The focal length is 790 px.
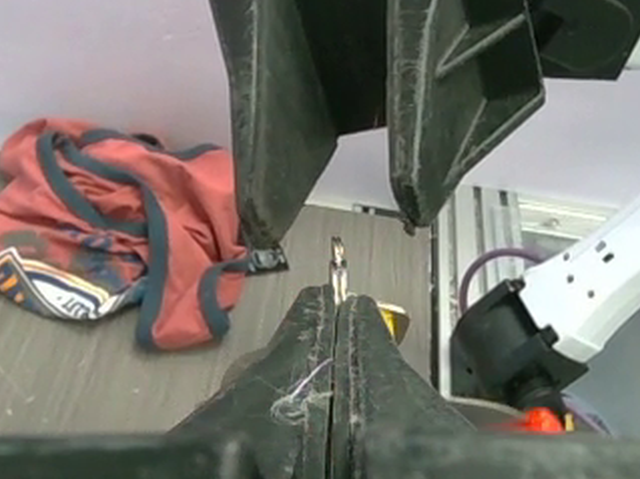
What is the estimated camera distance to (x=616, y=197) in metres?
0.877

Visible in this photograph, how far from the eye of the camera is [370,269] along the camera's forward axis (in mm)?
771

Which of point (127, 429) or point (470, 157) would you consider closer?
point (470, 157)

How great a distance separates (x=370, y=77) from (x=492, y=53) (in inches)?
1.50

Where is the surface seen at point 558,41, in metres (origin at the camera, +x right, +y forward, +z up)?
(0.095, 0.307, 0.079)

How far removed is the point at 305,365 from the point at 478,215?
75.7cm

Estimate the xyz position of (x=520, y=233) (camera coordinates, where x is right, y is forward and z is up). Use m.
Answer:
(0.213, 0.831, 0.007)

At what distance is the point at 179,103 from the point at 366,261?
0.853 ft

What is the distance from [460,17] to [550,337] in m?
0.367

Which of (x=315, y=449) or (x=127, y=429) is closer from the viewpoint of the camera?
(x=315, y=449)

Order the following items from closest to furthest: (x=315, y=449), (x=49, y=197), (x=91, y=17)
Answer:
(x=315, y=449) < (x=49, y=197) < (x=91, y=17)

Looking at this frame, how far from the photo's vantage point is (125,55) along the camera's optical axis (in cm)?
79.6

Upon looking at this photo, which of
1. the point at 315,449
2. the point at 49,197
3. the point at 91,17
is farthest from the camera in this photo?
the point at 91,17

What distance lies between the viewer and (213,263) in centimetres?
71.7

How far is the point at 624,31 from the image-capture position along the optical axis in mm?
313

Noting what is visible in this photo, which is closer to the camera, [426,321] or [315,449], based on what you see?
[315,449]

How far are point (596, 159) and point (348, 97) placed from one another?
67.7 centimetres

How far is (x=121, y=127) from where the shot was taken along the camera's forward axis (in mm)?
861

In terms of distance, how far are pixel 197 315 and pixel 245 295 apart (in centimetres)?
6.9

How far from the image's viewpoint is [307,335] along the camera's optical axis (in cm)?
11.7

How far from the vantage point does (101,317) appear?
26.88 inches

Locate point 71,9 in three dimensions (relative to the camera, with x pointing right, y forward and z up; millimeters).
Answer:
(-243, 766, 226)

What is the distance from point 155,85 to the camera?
817 mm
